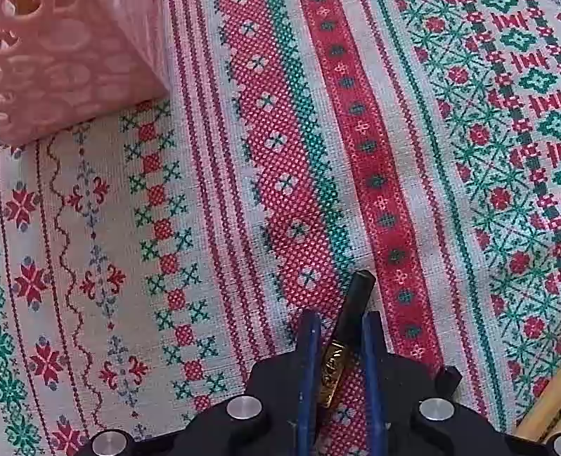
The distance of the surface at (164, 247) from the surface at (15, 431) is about 10 centimeters.
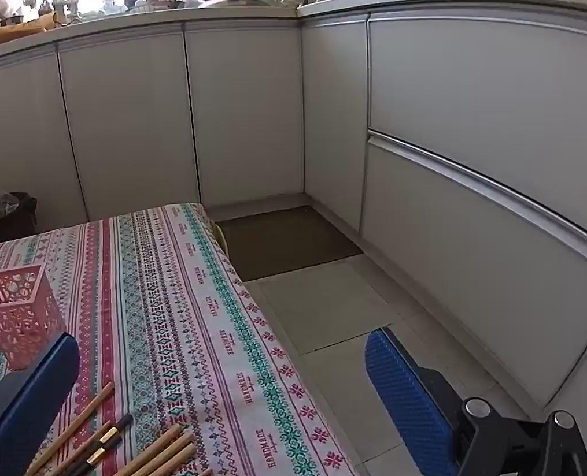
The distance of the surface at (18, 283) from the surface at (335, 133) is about 96 centimeters.
